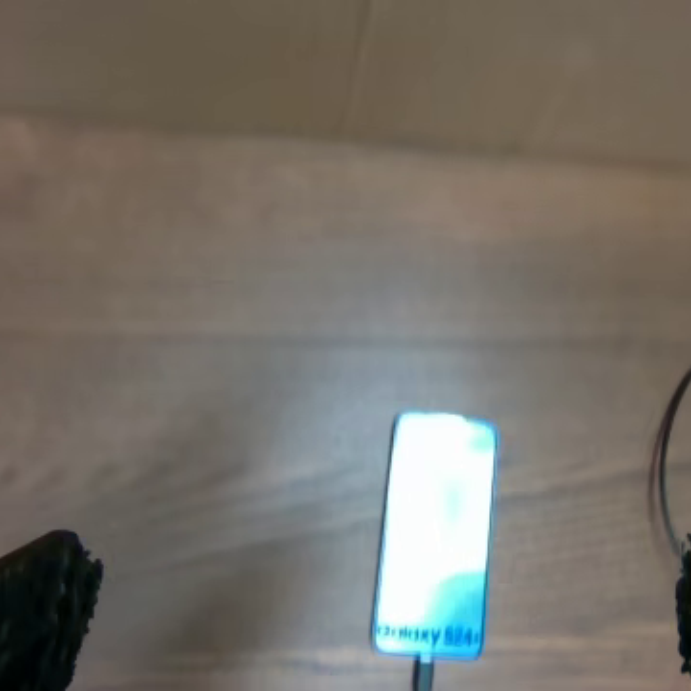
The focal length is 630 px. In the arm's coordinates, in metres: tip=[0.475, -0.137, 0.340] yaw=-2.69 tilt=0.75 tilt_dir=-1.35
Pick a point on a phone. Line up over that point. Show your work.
Phone: pixel (428, 607)
Going straight down, the gripper lands at: (283, 526)
Offset right in the picture ≈ 0.099 m
Offset up in the picture ≈ -0.051 m
Picture right, in the arm's axes = (cos(yaw), sin(yaw)) = (cos(-2.69), sin(-2.69)) = (-0.900, -0.436)
Picture up, in the arm's axes = (-sin(yaw), cos(yaw)) = (0.436, -0.900)
Move = offset right × picture right + offset up × picture up = 0.099 × (-0.900, -0.436) + (-0.051) × (0.436, -0.900) = (-0.111, 0.003) m
Goal = tip + move = (0.475, -0.137) + (-0.111, 0.003) = (0.364, -0.134) m
Distance to move = √((-0.111)² + 0.003²) = 0.111 m
Lined up before the move (within 0.02 m)? 0.111 ≥ 0.02, so no
